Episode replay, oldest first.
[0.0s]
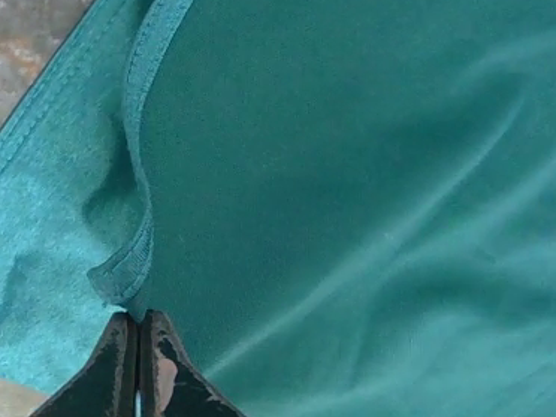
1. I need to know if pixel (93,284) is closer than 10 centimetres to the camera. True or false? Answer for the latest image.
false
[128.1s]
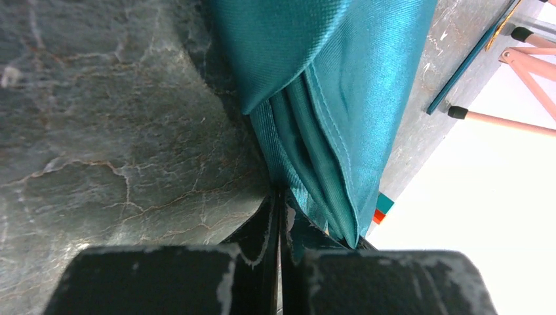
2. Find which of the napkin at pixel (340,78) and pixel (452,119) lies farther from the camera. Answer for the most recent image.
Pixel (452,119).
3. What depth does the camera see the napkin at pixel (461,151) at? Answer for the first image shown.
It's about 21.2 centimetres away.
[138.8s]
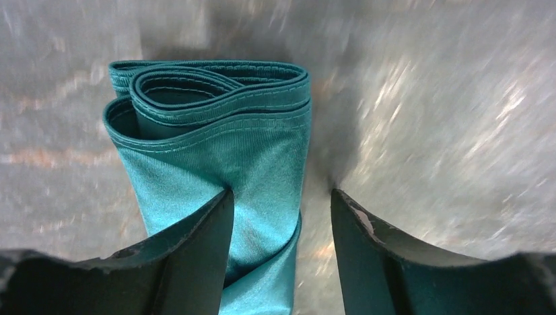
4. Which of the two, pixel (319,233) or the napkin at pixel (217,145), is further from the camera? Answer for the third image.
That's pixel (319,233).
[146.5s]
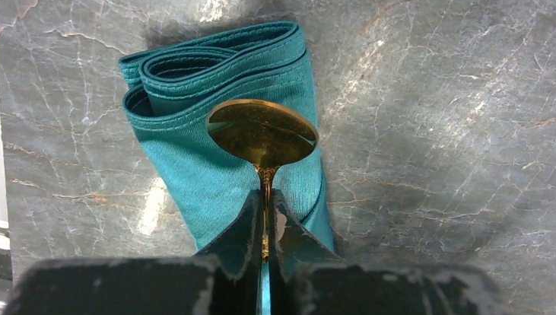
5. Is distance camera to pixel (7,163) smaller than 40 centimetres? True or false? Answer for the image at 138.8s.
true
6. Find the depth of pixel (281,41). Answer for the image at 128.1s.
About 6.7 centimetres from the camera.
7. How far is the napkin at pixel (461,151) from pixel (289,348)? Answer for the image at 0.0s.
My estimate is 8.1 centimetres.
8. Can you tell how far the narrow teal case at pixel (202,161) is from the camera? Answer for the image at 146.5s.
13.8 centimetres.
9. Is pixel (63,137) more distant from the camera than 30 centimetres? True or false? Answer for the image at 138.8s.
false
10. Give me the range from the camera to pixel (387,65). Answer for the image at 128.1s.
I'd estimate 11.5 centimetres.
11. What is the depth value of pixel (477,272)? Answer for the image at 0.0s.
Close to 23.3 centimetres.
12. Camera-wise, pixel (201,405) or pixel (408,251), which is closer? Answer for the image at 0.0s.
It's pixel (201,405).
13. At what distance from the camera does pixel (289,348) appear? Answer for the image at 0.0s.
About 21.3 centimetres.
